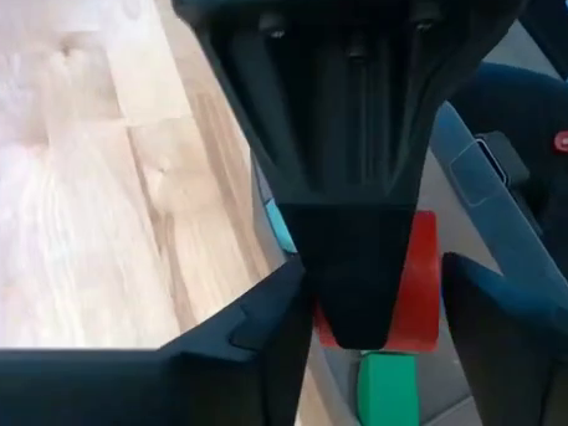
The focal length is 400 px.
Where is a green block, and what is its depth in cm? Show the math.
Position in the image: (387, 394)
Opposite edges: (357, 389), (416, 389)
Apparent size = 416 - 357 = 59 px
Real size ≈ 3.4 cm
Distance from the camera = focal length · real size / apparent size = 400 · 3.4 / 59 = 23.1 cm
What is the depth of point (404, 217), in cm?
7.6
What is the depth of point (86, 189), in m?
0.25
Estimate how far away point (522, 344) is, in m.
0.07
